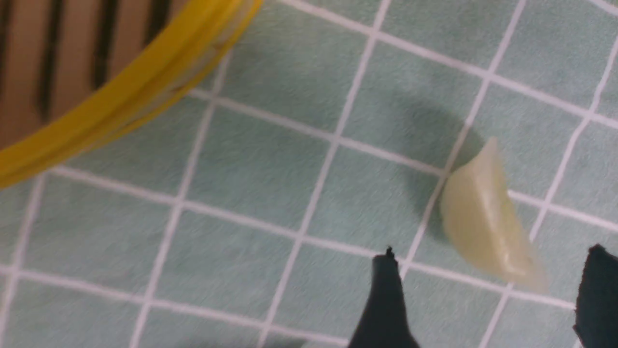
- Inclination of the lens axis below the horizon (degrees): 78°
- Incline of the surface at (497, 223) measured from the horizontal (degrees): 18°
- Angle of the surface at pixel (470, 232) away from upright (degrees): 77°
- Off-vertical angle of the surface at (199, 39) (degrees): 24°
